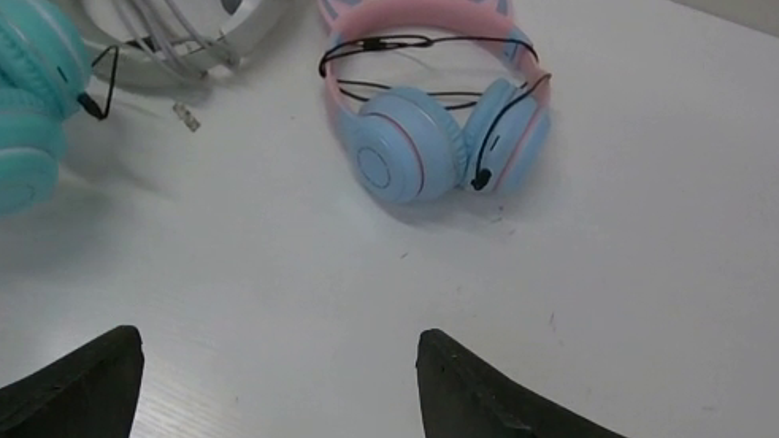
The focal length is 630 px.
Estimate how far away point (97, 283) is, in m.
0.44
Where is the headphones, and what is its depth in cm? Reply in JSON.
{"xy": [411, 154], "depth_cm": 41.8}
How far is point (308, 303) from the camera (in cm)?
44.5
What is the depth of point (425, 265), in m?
0.46
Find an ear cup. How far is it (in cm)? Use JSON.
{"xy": [21, 40], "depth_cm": 36.3}
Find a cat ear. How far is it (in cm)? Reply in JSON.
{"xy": [335, 3], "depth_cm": 52.1}
